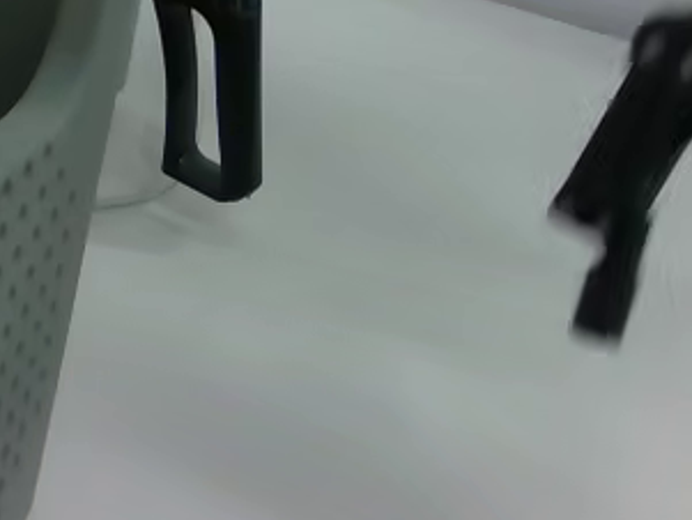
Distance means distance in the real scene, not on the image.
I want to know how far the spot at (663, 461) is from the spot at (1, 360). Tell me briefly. approx 11.1 inches
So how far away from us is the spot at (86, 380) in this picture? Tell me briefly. The spot at (86, 380) sits about 18.4 inches away.
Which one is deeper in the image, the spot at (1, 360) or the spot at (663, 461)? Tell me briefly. The spot at (663, 461) is the farther one.
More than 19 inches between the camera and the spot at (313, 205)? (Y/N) Y
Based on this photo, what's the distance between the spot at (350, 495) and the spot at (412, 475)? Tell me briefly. It's about 1.1 inches.
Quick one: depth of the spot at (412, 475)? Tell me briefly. I'd say 18.4 inches.
